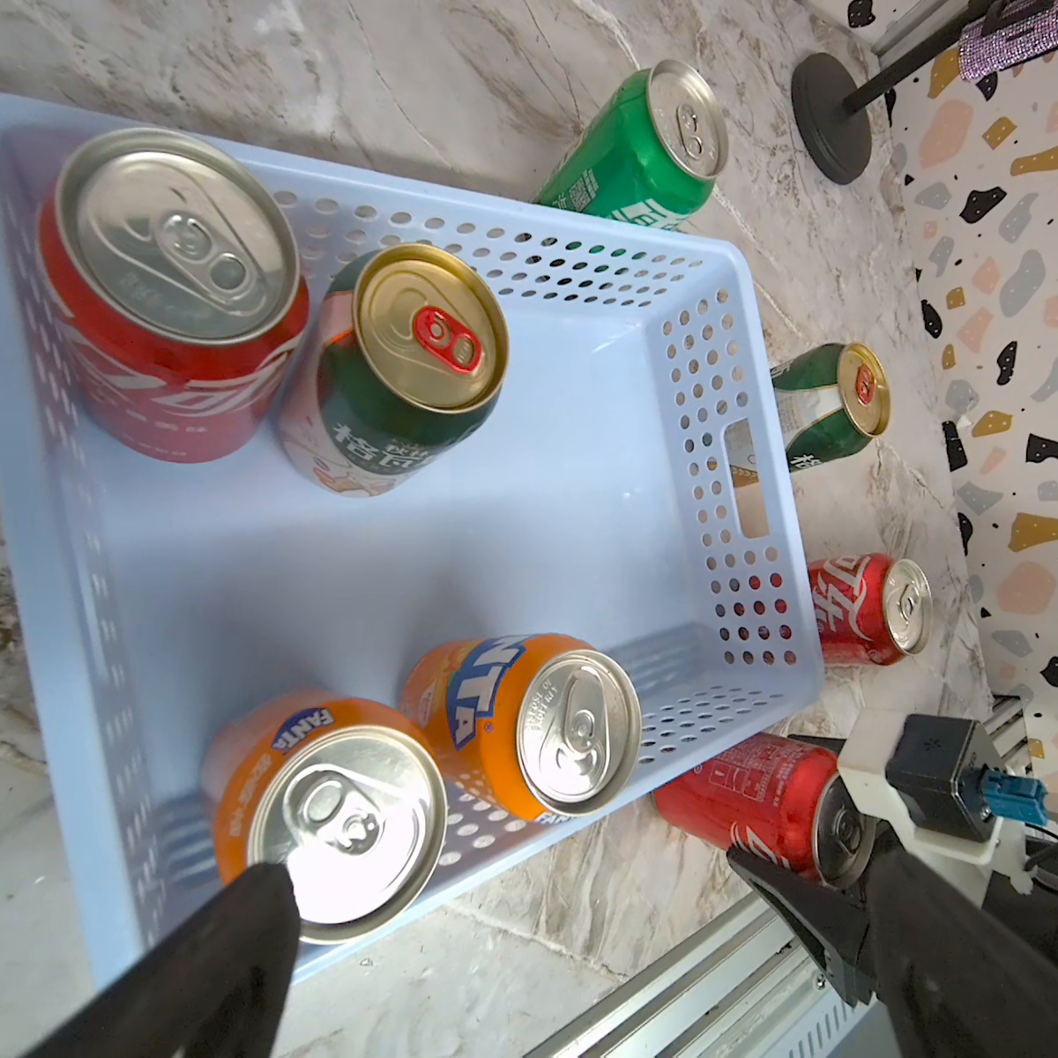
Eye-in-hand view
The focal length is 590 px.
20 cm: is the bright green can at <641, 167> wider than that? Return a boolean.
False

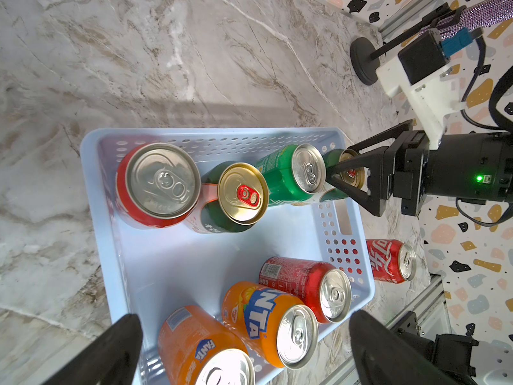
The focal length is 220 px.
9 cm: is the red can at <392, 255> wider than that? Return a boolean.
False

